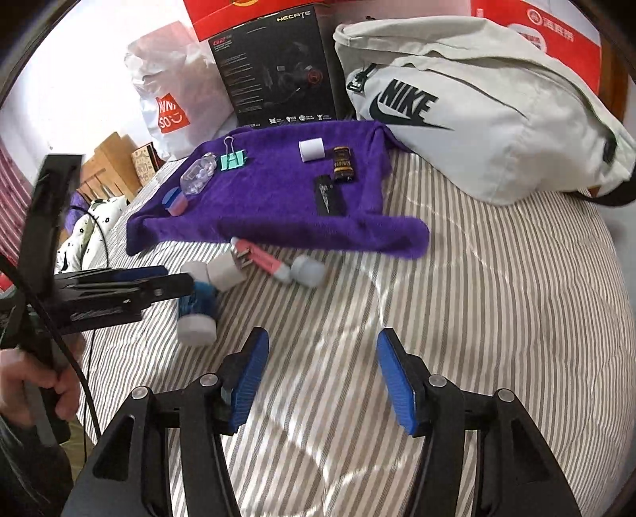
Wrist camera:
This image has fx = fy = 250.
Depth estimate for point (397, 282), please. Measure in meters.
0.195 m
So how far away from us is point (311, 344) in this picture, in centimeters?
18.1 cm
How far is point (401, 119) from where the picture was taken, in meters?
0.251 m
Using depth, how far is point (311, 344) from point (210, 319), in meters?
0.086 m
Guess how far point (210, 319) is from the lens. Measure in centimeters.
18.5 cm
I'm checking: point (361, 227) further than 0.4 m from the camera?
no
